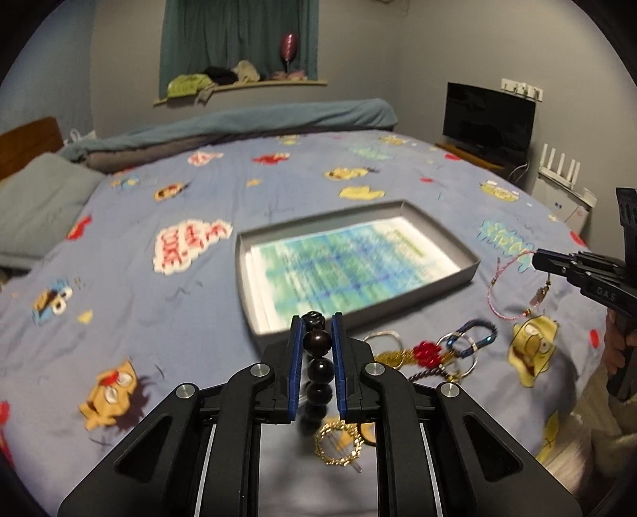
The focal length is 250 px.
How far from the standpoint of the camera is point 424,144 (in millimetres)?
962

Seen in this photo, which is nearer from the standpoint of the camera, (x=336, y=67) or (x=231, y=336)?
(x=231, y=336)

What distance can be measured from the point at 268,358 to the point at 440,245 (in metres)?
0.345

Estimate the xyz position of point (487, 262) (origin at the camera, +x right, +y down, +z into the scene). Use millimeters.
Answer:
(274, 0, 327)

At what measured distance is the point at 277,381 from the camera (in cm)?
7.2

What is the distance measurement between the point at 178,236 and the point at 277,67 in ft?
9.051

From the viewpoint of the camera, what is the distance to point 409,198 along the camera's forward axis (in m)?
0.502

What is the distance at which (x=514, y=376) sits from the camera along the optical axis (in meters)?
0.180

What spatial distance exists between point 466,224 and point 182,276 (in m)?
0.509

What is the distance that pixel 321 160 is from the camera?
28.25 inches

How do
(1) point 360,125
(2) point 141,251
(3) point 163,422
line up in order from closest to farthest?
1. (3) point 163,422
2. (2) point 141,251
3. (1) point 360,125

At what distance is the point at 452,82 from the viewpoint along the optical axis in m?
1.283

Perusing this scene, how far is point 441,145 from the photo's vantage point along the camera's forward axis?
1.392 metres

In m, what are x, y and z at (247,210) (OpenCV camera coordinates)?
(-0.140, -0.102, 0.465)

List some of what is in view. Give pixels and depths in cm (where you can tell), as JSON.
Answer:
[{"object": "tray", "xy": [470, 268], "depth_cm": 27.2}, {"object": "dark bead bracelet", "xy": [317, 360]}, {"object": "bed", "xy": [159, 310], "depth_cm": 26.8}]

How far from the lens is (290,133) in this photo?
42.06 inches

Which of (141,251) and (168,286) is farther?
(141,251)

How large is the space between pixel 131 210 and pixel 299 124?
878mm
